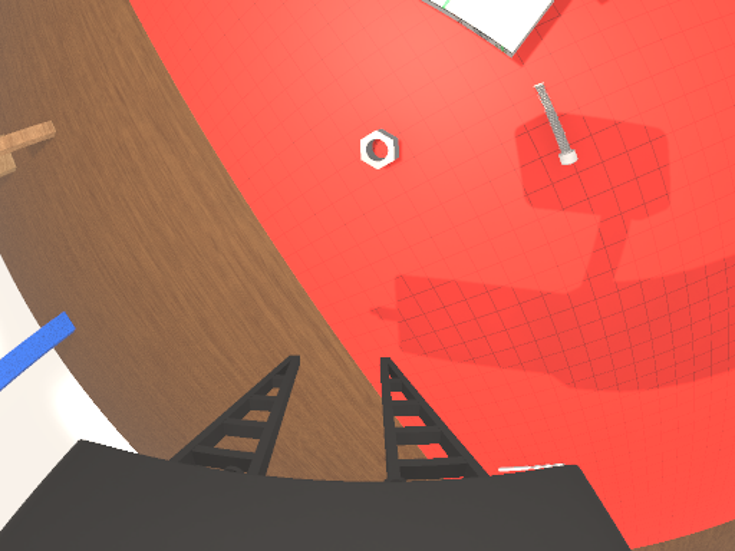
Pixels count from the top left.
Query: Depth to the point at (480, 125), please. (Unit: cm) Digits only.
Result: 14.7
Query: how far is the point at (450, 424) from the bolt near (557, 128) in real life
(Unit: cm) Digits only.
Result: 20.0
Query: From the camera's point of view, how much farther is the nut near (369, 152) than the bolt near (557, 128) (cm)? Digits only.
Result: 3.6
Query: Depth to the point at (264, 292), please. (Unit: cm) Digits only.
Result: 119.2
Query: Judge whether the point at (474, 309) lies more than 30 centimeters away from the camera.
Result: no
